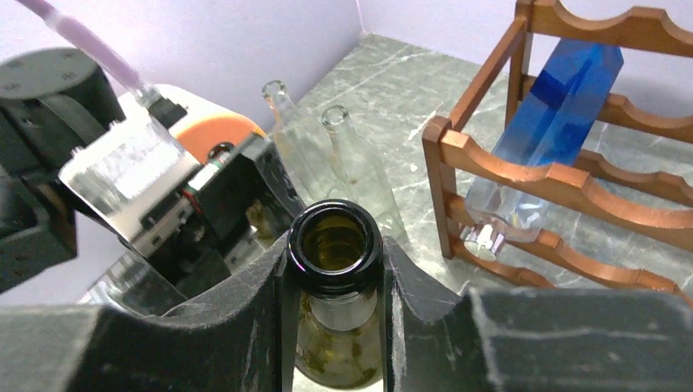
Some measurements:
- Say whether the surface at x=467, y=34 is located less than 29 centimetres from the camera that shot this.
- No.
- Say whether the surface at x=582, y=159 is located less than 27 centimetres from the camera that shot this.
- No.
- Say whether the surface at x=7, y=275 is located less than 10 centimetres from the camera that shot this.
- No.
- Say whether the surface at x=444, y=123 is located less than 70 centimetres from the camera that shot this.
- Yes.
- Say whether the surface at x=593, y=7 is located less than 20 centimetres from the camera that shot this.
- No.
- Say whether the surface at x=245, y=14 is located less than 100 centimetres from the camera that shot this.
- Yes.
